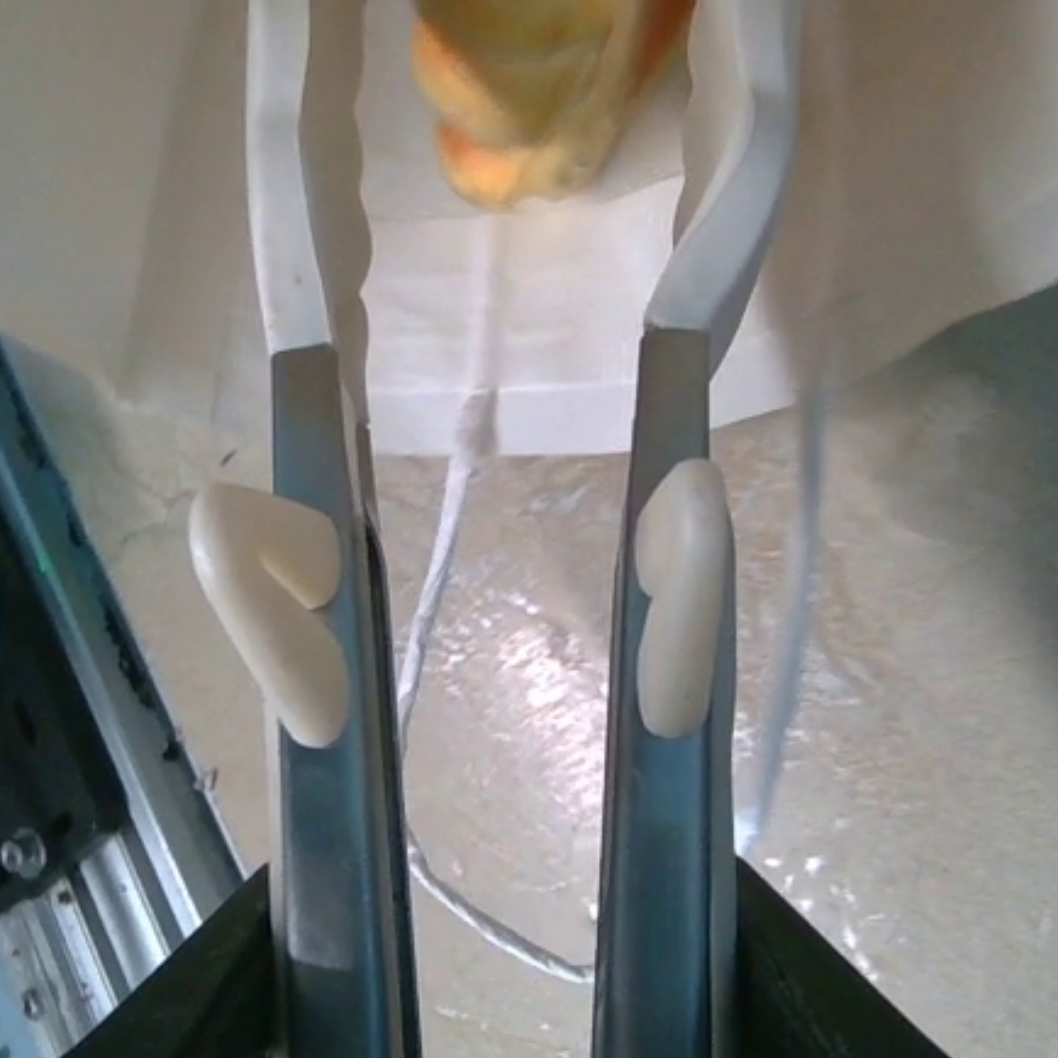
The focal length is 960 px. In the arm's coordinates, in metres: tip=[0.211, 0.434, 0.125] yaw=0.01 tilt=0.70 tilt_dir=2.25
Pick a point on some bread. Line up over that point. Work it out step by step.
Bread: at (549, 101)
Going straight down, the gripper lands at: (502, 905)
Error right in the image ≈ -0.021 m, after correcting for the viewing angle (in raw pixels, the point is right of the landing spot)
Error up in the image ≈ 0.117 m
Image right, in the arm's axes = (cos(yaw), sin(yaw)) = (cos(0.01), sin(0.01)) = (1.000, 0.010)
Image up, in the arm's axes = (-sin(yaw), cos(yaw)) = (-0.010, 1.000)
Move = error right × image right + error up × image up = -0.021 × (1.000, 0.010) + 0.117 × (-0.010, 1.000) = (-0.022, 0.117) m
Goal = tip + move = (0.211, 0.434) + (-0.022, 0.117) = (0.189, 0.551) m
Distance to move = √((-0.022)² + 0.117²) = 0.119 m
Lined up before the move (within 0.02 m)? 0.119 ≥ 0.02, so no
